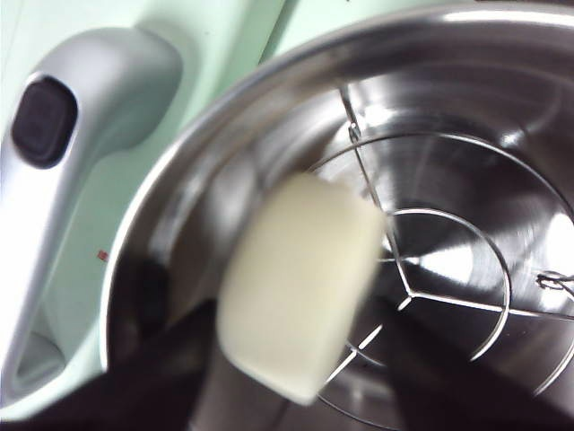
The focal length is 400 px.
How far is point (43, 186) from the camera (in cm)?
10.6
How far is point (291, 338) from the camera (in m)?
0.10
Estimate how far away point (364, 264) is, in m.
0.10
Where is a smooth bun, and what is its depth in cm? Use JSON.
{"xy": [301, 282], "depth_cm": 10.2}
